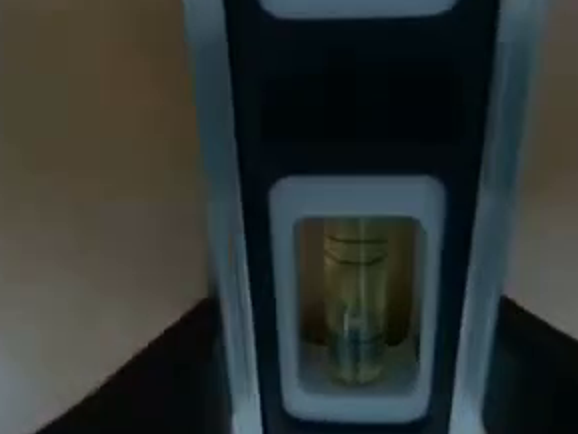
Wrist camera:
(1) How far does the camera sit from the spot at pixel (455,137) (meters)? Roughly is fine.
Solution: 0.08 m or so.
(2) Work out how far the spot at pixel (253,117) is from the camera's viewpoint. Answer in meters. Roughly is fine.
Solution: About 0.08 m from the camera.
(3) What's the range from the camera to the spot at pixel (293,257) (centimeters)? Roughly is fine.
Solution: 9 cm or so.
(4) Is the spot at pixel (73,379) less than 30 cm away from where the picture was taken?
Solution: yes
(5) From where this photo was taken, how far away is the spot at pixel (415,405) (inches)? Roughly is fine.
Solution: Looks like 4 in.
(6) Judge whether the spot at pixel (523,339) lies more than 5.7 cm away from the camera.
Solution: yes
